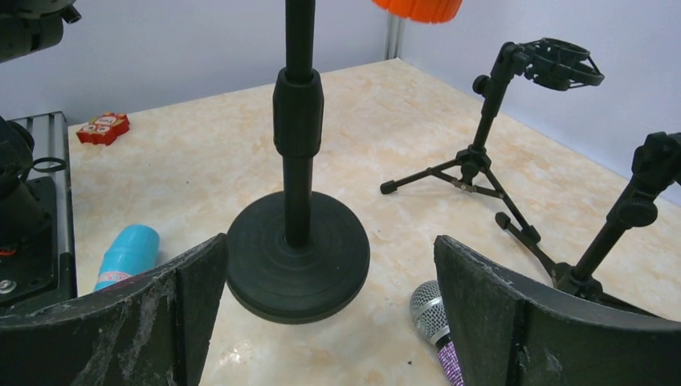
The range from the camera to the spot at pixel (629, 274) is 38.3cm.
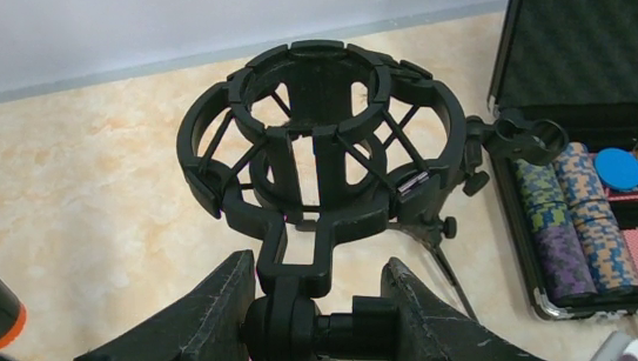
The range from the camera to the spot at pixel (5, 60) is 58.7cm.
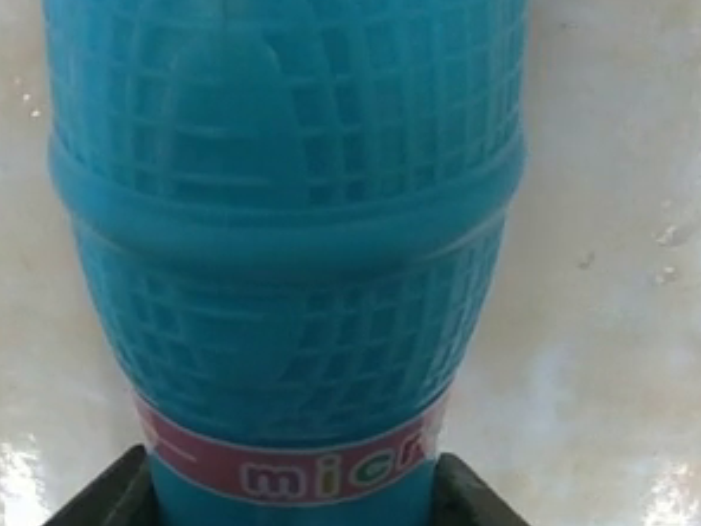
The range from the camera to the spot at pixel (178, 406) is 9.8cm.
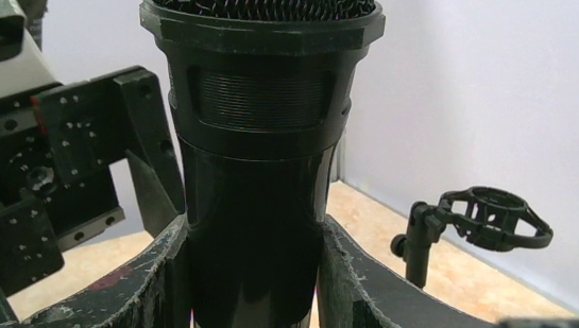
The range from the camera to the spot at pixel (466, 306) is 57.7cm.
